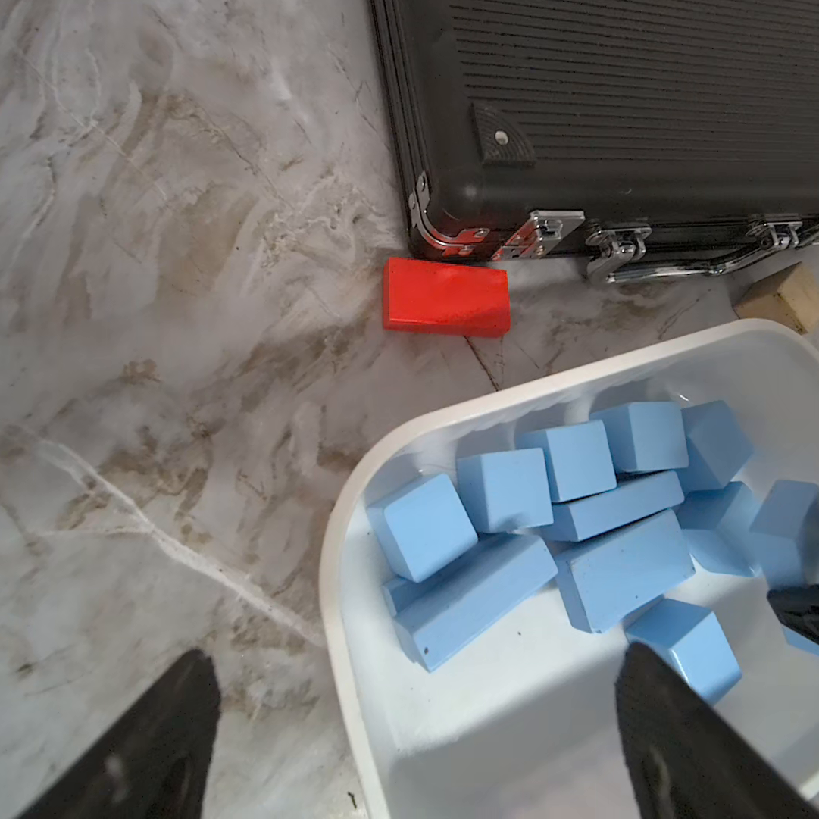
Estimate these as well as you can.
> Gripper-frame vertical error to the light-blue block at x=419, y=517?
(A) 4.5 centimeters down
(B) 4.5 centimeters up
A
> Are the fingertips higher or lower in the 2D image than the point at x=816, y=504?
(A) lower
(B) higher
A
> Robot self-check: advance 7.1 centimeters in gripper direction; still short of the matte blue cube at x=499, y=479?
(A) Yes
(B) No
A
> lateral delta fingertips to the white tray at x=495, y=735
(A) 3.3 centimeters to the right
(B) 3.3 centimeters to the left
A
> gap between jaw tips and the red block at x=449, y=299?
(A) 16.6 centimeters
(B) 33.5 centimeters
A
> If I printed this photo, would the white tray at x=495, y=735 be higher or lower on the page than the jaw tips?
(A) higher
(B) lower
B
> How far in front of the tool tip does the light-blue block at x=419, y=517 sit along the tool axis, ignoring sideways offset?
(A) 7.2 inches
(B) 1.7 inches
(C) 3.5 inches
C
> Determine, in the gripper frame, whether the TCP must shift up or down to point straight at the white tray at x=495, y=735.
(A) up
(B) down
B
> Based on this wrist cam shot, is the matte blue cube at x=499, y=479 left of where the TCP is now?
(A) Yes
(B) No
B
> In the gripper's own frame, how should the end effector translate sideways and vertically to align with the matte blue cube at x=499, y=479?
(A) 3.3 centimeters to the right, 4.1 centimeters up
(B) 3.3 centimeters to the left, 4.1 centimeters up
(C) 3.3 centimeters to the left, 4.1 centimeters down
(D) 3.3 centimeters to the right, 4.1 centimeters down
D
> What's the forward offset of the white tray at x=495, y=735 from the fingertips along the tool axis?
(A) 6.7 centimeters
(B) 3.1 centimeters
A
